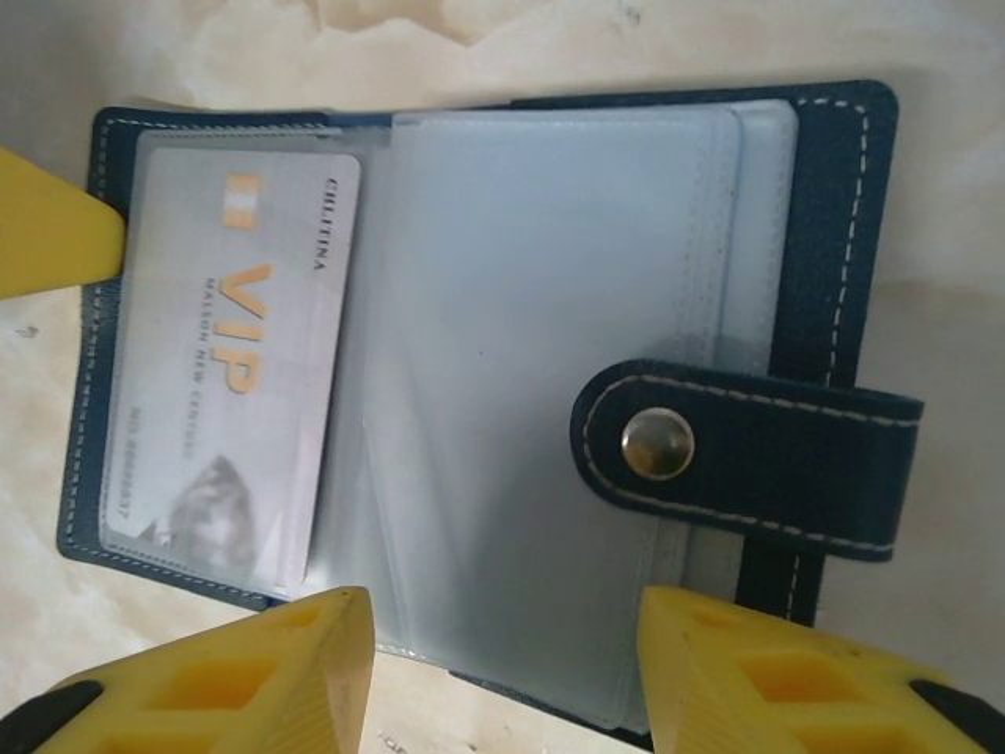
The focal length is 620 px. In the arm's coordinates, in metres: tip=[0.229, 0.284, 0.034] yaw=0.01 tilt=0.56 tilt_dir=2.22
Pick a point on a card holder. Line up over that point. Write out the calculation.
Card holder: at (845, 118)
Spot straight below the gripper: (539, 582)
Offset right in the picture ≈ 0.049 m
Offset up in the picture ≈ 0.075 m
Picture right, in the arm's axes = (cos(yaw), sin(yaw)) = (cos(0.01), sin(0.01)) = (1.000, 0.010)
Picture up, in the arm's axes = (-sin(yaw), cos(yaw)) = (-0.010, 1.000)
Move = offset right × picture right + offset up × picture up = 0.049 × (1.000, 0.010) + 0.075 × (-0.010, 1.000) = (0.048, 0.075) m
Target = tip + move = (0.229, 0.284) + (0.048, 0.075) = (0.277, 0.359) m
Distance to move = √(0.048² + 0.075²) = 0.089 m
Lined up before moving (within 0.02 m)? 0.089 ≥ 0.02, so no
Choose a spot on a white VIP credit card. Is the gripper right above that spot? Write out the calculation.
White VIP credit card: at (239, 234)
Spot straight below the gripper: (539, 582)
Offset right in the picture ≈ -0.064 m
Offset up in the picture ≈ 0.067 m
Picture right, in the arm's axes = (cos(yaw), sin(yaw)) = (cos(0.01), sin(0.01)) = (1.000, 0.010)
Picture up, in the arm's axes = (-sin(yaw), cos(yaw)) = (-0.010, 1.000)
Move = offset right × picture right + offset up × picture up = -0.064 × (1.000, 0.010) + 0.067 × (-0.010, 1.000) = (-0.065, 0.066) m
Target = tip + move = (0.229, 0.284) + (-0.065, 0.066) = (0.164, 0.350) m
Distance to move = √((-0.065)² + 0.066²) = 0.093 m
Lined up (within 0.02 m)? 0.093 ≥ 0.02, so no
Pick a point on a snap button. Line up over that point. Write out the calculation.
Snap button: at (657, 439)
Spot straight below the gripper: (539, 582)
Offset right in the picture ≈ 0.022 m
Offset up in the picture ≈ 0.028 m
Picture right, in the arm's axes = (cos(yaw), sin(yaw)) = (cos(0.01), sin(0.01)) = (1.000, 0.010)
Picture up, in the arm's axes = (-sin(yaw), cos(yaw)) = (-0.010, 1.000)
Move = offset right × picture right + offset up × picture up = 0.022 × (1.000, 0.010) + 0.028 × (-0.010, 1.000) = (0.022, 0.028) m
Target = tip + move = (0.229, 0.284) + (0.022, 0.028) = (0.251, 0.312) m
Distance to move = √(0.022² + 0.028²) = 0.036 m
Lined up before moving (within 0.02 m)? 0.036 ≥ 0.02, so no
